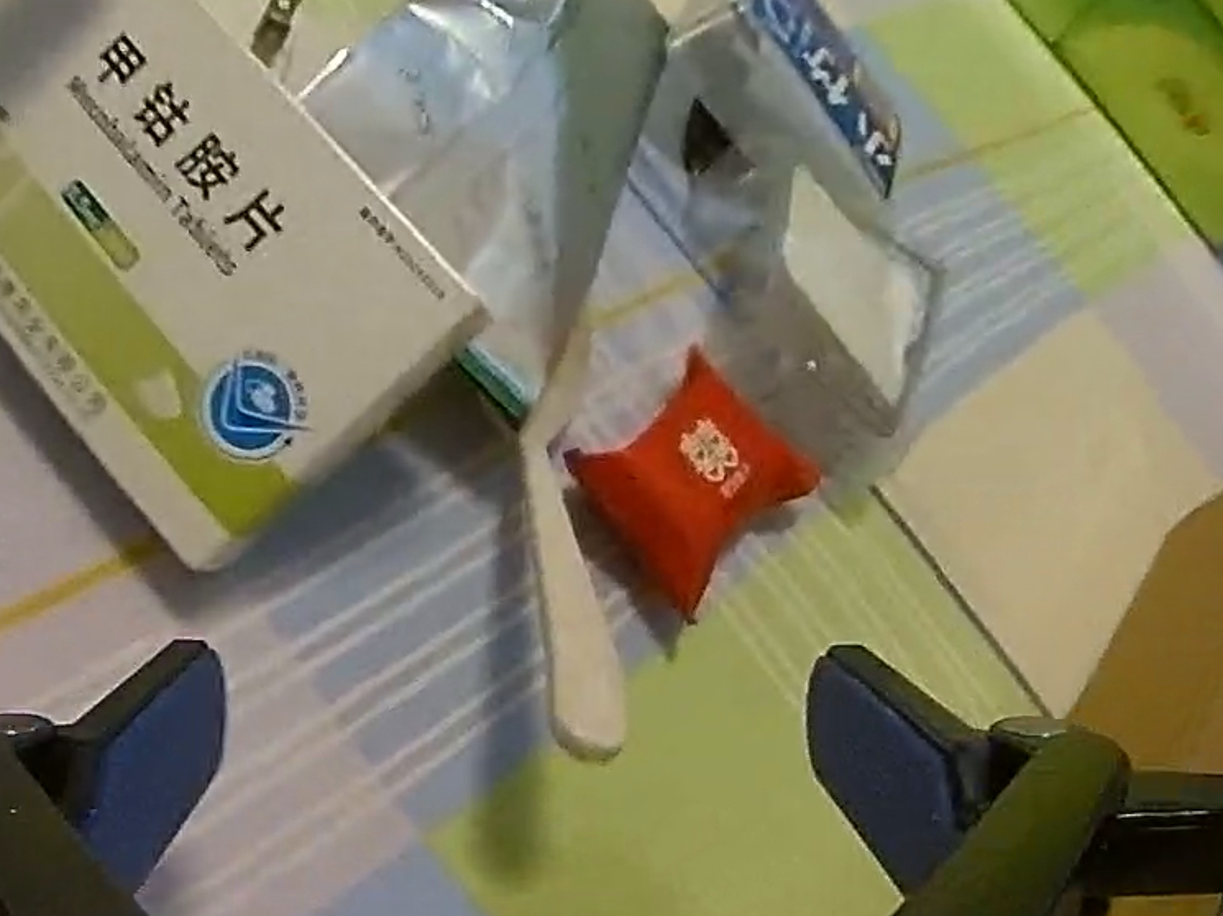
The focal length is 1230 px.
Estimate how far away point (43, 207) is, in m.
0.207
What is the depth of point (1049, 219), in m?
0.457
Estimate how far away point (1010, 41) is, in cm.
53.3
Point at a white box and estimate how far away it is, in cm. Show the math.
Location: (214, 297)
Edge pixels: (18, 352), (292, 100)
Size in the image = sqrt((292 - 18)^2 + (352 - 100)^2) = 372 px
Actual size: about 6.6 cm
Distance = focal length * actual size / size in the image = 1230 * 6.6 / 372 = 21.8 cm
